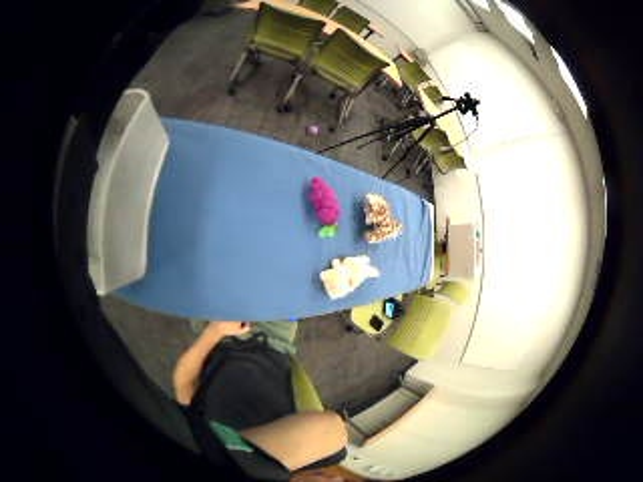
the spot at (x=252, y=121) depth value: 1.03 m
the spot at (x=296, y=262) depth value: 0.39 m
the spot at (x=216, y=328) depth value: 0.32 m
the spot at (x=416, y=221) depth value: 0.74 m
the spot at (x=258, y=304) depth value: 0.33 m
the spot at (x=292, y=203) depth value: 0.40 m
